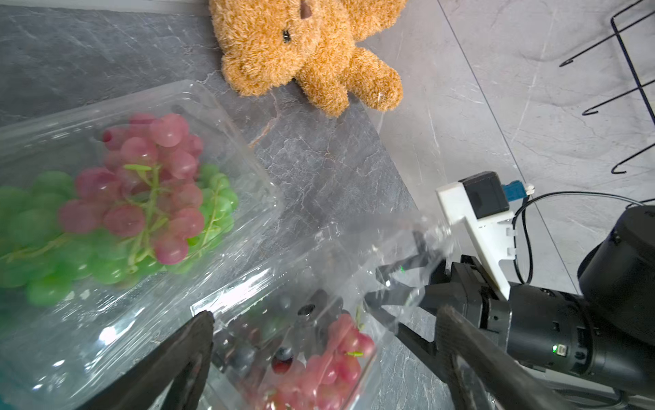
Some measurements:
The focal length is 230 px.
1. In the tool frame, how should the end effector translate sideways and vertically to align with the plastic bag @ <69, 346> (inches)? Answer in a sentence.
It's 6.6 in to the left and 2.4 in down in the gripper's frame.
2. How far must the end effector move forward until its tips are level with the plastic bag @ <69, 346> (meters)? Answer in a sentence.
The forward distance from the fingertips along the approach axis to the plastic bag @ <69, 346> is 0.029 m.
